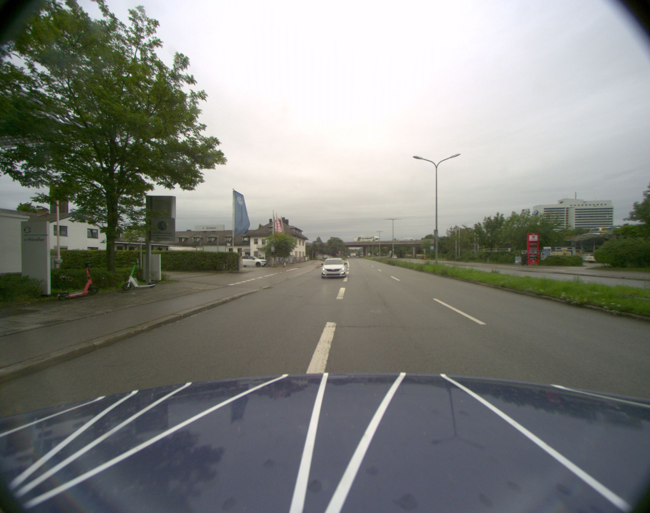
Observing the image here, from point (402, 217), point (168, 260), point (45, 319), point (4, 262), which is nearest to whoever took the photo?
point (45, 319)

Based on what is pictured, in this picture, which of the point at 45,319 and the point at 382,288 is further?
the point at 382,288

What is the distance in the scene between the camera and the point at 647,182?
19.1 m

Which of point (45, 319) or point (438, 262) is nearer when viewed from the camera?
point (45, 319)

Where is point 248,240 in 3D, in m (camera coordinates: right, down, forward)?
(-20.51, -4.94, 60.26)

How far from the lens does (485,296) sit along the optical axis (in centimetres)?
838

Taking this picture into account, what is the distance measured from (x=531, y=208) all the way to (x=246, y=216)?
132 feet

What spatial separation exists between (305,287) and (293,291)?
1303 mm

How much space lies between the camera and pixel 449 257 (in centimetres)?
5680

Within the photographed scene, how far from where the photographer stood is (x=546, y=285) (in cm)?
774

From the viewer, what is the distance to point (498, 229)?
38.0m

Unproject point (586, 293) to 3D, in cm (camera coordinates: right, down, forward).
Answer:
(743, 99, 652)

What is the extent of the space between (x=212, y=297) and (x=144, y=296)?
8.27 ft

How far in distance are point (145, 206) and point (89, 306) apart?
266 inches

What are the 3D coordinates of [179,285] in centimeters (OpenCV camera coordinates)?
(-784, 144, 1215)

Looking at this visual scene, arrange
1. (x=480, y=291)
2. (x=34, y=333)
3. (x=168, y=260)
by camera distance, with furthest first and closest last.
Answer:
(x=168, y=260) → (x=480, y=291) → (x=34, y=333)

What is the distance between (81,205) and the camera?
11235mm

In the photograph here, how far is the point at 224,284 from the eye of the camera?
43.7ft

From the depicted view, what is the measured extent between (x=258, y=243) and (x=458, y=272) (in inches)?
1972

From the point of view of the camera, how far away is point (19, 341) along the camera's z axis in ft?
14.9

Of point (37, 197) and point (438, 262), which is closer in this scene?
point (37, 197)

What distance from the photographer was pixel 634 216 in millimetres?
19469

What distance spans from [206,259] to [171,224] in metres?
7.65
